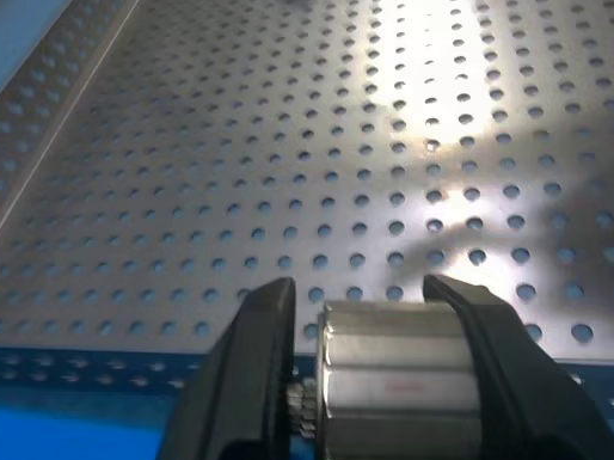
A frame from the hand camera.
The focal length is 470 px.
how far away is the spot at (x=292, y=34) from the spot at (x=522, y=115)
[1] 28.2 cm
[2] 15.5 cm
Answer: 2
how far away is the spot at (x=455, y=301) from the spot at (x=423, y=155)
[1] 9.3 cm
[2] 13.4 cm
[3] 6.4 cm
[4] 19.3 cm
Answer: 2
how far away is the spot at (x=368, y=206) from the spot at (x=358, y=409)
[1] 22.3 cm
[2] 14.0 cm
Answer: 2
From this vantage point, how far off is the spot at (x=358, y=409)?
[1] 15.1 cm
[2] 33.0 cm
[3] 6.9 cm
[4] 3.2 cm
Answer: 3
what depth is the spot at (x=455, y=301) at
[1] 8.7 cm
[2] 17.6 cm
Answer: 1
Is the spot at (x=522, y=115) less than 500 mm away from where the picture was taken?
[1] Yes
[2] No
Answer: 1
